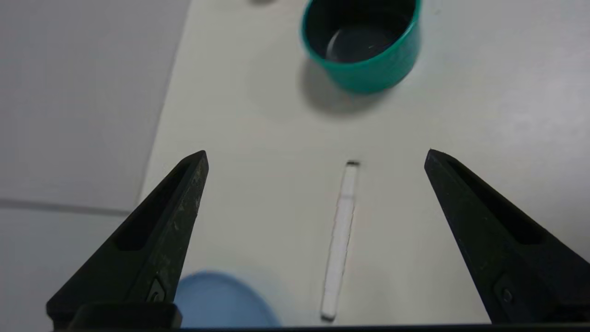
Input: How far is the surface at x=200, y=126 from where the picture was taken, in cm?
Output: 43 cm or so.
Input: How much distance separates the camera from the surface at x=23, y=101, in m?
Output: 0.34 m from the camera.
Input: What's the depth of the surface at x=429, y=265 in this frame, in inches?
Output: I'd estimate 10 in.
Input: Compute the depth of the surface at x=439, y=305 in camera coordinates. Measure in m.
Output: About 0.25 m.
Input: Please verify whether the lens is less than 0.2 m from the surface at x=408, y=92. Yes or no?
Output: No
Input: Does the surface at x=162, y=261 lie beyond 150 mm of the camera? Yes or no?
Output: No
